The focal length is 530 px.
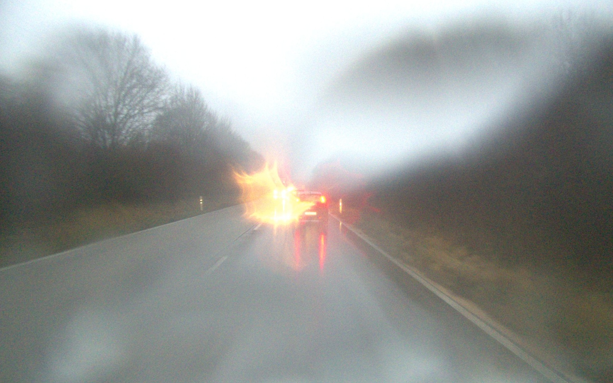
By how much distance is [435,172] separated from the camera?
3348cm

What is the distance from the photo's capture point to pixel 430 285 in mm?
8657

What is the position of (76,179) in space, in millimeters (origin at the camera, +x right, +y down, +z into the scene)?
(-9802, -467, 22631)

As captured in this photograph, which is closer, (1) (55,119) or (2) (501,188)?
(2) (501,188)

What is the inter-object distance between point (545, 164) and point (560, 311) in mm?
9610

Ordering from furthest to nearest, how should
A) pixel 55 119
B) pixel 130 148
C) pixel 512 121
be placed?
pixel 130 148 → pixel 55 119 → pixel 512 121

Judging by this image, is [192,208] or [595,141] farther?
[192,208]

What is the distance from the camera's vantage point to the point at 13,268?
10318mm

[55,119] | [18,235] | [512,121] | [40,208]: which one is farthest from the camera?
[55,119]

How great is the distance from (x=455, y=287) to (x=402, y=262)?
2.94 meters

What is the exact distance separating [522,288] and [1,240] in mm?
14309

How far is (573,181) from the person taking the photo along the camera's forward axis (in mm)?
13144

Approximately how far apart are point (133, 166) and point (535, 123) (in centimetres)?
2397

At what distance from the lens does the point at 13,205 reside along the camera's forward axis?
19.1 meters

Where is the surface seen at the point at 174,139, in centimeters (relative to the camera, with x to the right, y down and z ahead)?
(-1169, -438, 4690)

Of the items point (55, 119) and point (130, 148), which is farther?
point (130, 148)

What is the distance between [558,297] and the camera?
7.72 meters

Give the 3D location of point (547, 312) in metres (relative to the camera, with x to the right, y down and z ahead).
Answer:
(2.97, 1.42, 6.47)

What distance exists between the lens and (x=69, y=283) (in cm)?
874

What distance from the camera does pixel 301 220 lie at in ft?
76.4

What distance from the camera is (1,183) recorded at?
1728 cm

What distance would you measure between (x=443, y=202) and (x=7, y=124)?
19.9m

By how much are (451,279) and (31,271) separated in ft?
25.5
